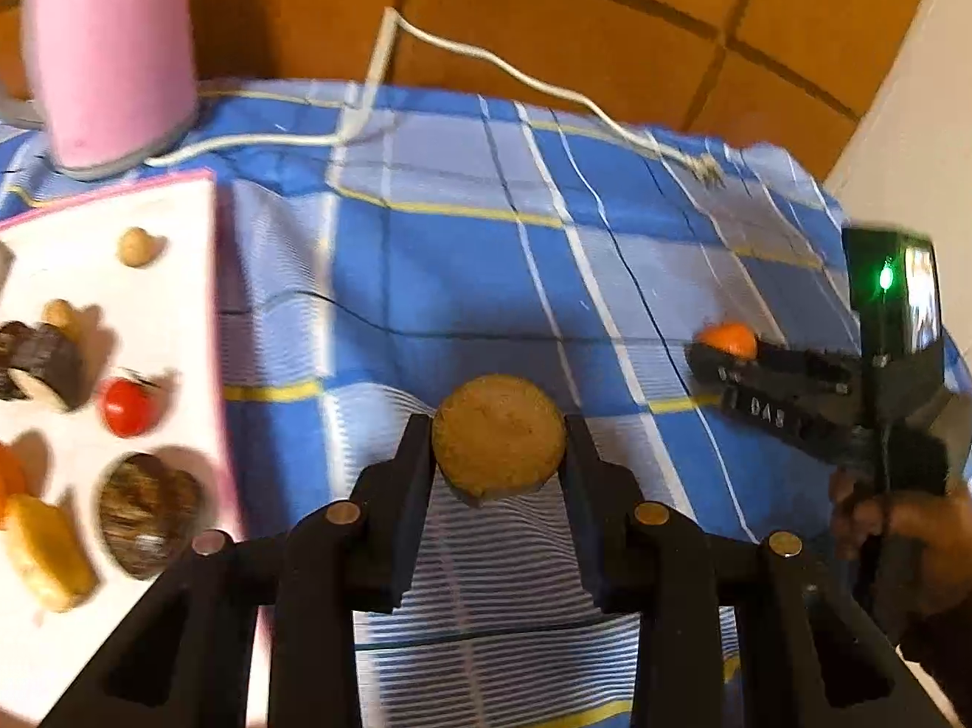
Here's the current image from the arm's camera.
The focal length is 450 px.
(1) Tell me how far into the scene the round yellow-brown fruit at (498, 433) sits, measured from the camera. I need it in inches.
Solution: 4.2 inches
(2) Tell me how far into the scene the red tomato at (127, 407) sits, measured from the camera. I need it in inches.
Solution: 5.3 inches
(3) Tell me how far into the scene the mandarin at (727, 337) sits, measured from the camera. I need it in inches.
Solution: 9.8 inches
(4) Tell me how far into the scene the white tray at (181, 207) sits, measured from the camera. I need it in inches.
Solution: 8.8 inches
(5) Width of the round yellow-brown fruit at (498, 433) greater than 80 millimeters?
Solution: nope
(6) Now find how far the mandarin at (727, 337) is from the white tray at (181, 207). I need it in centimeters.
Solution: 34.2 centimeters
